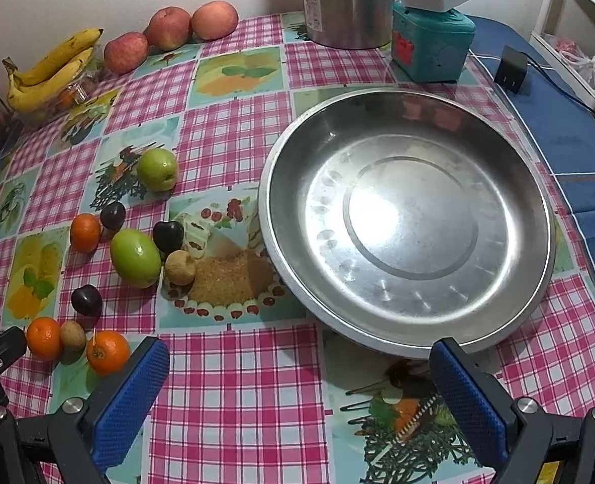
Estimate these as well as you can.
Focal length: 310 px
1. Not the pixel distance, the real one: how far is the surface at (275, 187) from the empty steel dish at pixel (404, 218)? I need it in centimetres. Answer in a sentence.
The surface at (275, 187) and the empty steel dish at pixel (404, 218) are 10.4 centimetres apart.
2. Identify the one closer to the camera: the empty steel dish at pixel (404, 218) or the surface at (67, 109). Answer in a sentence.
Between the empty steel dish at pixel (404, 218) and the surface at (67, 109), the one more in the foreground is the empty steel dish at pixel (404, 218).
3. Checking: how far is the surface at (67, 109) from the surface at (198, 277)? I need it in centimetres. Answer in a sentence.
distance from the surface at (67, 109) to the surface at (198, 277) is roughly 44.3 centimetres
